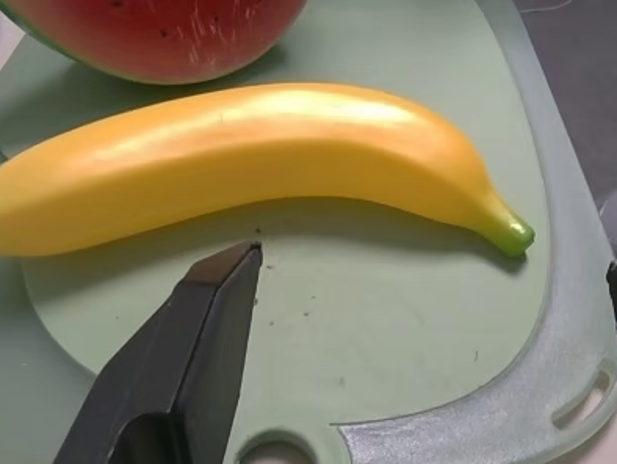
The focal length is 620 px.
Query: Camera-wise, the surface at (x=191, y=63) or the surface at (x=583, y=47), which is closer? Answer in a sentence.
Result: Weighing the surface at (x=191, y=63) against the surface at (x=583, y=47) for camera distance, the nearer is the surface at (x=191, y=63).
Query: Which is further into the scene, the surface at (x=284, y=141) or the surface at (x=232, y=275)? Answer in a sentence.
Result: Out of the surface at (x=284, y=141) and the surface at (x=232, y=275), the one further from the camera is the surface at (x=284, y=141).
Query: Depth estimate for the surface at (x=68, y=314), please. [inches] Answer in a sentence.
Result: The surface at (x=68, y=314) sits 6.9 in from the camera.
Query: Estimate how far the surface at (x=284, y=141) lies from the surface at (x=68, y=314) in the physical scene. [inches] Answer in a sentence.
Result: The vector from the surface at (x=68, y=314) to the surface at (x=284, y=141) has a length of 3.0 in.
